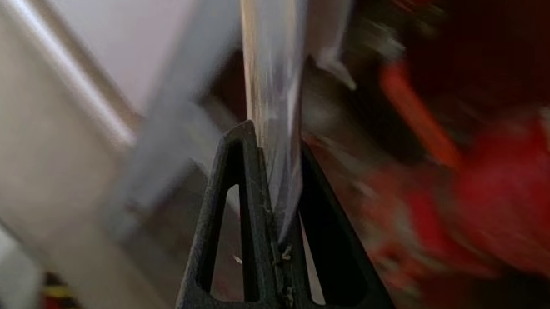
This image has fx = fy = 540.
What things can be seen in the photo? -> black gripper fingers, a thin clear strip, blurry red objects, grey surfaces
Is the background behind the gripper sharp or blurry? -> blurry
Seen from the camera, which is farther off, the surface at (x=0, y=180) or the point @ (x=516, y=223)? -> The surface at (x=0, y=180)
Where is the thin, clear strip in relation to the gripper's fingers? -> between the two fingers
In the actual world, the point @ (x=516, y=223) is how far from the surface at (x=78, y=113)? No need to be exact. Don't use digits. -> One hundred twenty centimetres
